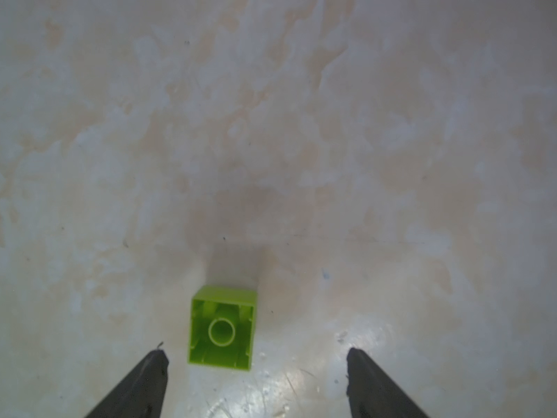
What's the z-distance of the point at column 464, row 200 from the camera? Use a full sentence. The range from the camera to the point at column 464, row 200 is 0.142 m.
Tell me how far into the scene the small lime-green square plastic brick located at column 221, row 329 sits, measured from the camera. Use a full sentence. Relative to the camera, the small lime-green square plastic brick located at column 221, row 329 sits at a depth of 0.116 m.
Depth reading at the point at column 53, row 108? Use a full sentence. Seen from the camera, the point at column 53, row 108 lies at a depth of 0.128 m.
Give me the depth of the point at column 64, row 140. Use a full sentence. The point at column 64, row 140 sits 0.128 m from the camera.
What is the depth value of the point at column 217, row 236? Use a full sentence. From the lens, the point at column 217, row 236 is about 0.133 m away.
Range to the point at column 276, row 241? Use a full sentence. In camera coordinates, the point at column 276, row 241 has a depth of 0.135 m.
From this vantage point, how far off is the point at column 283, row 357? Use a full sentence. The image puts the point at column 283, row 357 at a depth of 0.134 m.
